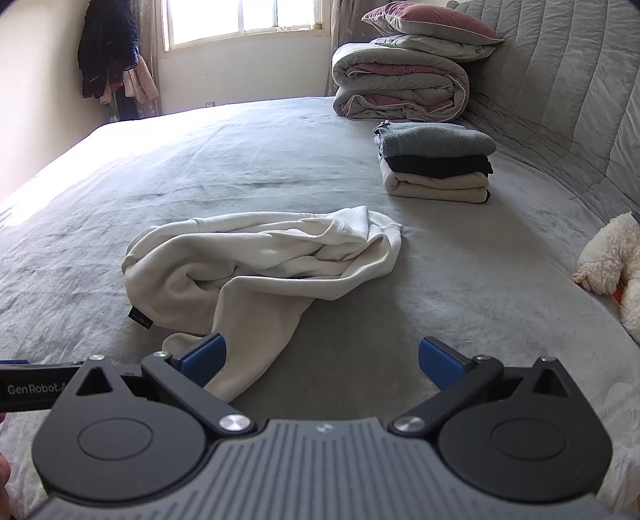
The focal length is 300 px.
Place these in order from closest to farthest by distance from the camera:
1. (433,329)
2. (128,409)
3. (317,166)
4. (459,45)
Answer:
1. (128,409)
2. (433,329)
3. (317,166)
4. (459,45)

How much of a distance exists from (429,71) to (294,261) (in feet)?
3.15

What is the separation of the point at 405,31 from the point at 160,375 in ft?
3.87

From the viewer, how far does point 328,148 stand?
2.241 feet

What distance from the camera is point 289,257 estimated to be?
1.001 feet

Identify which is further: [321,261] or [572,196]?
[572,196]

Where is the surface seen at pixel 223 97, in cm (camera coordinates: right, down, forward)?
(-85.4, -145.3, 217.5)

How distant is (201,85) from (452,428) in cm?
280.0

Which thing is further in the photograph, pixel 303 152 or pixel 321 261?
pixel 303 152

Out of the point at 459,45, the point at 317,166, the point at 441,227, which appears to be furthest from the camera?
the point at 459,45

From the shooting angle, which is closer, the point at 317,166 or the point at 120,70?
the point at 317,166

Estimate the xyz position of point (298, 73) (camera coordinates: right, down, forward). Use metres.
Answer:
(-0.195, -1.606, 2.103)

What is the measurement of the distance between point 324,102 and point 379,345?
4.207 feet

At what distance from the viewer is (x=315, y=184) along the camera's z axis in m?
0.53

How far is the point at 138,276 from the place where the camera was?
219 millimetres

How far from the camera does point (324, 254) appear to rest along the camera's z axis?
0.32 metres

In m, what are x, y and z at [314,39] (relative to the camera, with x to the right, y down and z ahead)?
(-0.060, -1.853, 1.921)

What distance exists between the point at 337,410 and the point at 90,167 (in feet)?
3.62

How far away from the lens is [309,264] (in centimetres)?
31.0

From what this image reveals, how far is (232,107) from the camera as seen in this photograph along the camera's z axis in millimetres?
1251

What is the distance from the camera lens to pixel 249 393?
0.23 m

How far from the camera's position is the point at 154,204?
0.50 m

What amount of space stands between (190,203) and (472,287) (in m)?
0.47
